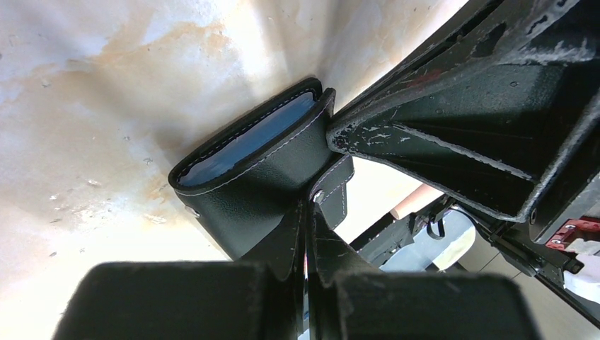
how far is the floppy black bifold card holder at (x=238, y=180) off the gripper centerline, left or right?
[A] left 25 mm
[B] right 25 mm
[A]
